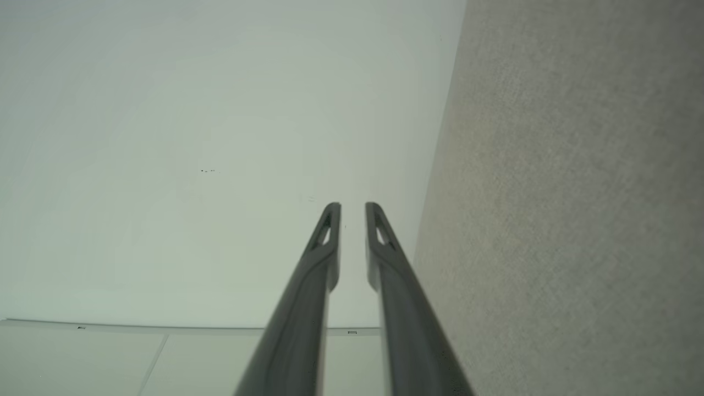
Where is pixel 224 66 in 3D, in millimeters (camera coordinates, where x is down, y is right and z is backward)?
(-225, -221, -461)

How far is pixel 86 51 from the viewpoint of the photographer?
0.440m

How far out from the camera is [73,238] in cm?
60.8

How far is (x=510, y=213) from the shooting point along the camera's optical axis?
187 millimetres

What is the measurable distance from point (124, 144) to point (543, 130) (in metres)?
0.666

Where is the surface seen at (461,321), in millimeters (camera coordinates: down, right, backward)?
(126, 111, -265)

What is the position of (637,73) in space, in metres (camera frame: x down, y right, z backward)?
(-0.051, 0.119, -0.104)

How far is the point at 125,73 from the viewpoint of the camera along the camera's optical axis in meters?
0.456

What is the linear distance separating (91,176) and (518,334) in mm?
760

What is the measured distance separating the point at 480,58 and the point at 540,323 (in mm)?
203

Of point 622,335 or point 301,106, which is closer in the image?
point 622,335

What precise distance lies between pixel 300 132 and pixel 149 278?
555 millimetres

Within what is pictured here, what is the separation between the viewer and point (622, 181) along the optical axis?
0.113 metres

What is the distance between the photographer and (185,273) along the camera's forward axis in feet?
2.184

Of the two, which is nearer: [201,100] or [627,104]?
[627,104]

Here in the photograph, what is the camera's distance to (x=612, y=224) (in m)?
0.118

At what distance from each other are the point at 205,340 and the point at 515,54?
93.7 centimetres

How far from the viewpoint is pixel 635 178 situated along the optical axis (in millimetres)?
108

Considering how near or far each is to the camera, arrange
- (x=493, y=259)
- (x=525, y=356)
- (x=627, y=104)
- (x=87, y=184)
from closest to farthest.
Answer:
(x=627, y=104), (x=525, y=356), (x=493, y=259), (x=87, y=184)

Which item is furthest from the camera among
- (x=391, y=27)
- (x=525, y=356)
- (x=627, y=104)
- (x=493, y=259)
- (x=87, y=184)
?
(x=87, y=184)

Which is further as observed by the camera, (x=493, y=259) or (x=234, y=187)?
(x=234, y=187)

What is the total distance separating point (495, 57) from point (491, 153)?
7.1 centimetres

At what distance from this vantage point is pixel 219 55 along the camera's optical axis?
1.487ft
